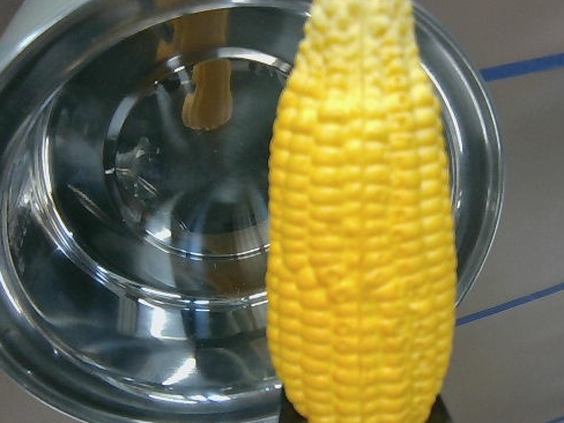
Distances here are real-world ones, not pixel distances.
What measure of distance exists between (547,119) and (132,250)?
12.45 inches

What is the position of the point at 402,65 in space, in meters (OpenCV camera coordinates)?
(0.024, -0.029, 0.105)

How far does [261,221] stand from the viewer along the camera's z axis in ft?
1.110

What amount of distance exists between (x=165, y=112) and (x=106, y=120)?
1.18 inches

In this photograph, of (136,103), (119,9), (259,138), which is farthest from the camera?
(259,138)

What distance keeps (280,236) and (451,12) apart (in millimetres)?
278

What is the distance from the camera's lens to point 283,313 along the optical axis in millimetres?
125

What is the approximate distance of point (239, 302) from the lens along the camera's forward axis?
0.334 m

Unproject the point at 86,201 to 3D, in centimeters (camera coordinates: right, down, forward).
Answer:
(-10.5, -0.5, 29.6)

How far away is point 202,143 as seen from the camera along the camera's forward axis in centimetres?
30.5

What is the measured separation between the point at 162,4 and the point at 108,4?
0.057 ft

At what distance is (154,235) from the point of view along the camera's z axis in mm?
321

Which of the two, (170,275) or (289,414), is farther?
(170,275)

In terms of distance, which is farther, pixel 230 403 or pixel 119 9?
pixel 230 403

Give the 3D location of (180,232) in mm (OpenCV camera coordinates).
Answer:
(-61, 13, 326)

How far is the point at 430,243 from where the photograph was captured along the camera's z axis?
115 millimetres

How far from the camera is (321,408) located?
0.415 feet

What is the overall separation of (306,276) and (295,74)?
4.4 cm

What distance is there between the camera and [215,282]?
0.334 m

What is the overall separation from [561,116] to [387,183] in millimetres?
357

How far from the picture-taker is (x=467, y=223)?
0.266m

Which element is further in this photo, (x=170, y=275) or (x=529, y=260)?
(x=529, y=260)

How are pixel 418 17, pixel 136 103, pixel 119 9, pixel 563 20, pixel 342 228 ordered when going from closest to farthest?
pixel 342 228 → pixel 119 9 → pixel 418 17 → pixel 136 103 → pixel 563 20
